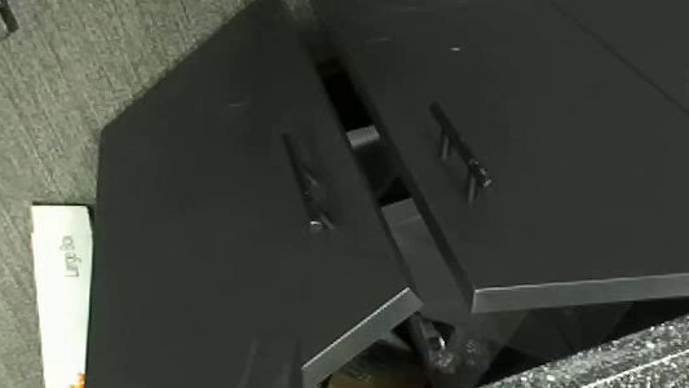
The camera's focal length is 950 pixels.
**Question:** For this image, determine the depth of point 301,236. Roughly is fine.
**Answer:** about 77 cm

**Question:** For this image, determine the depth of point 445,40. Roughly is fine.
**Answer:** about 113 cm

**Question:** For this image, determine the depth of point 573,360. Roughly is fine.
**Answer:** about 67 cm

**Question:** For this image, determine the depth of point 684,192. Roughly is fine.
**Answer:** about 79 cm

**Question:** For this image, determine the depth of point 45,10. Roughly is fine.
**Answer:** about 130 cm

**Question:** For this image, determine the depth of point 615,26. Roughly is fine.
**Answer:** about 113 cm

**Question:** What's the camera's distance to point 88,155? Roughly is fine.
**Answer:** about 140 cm

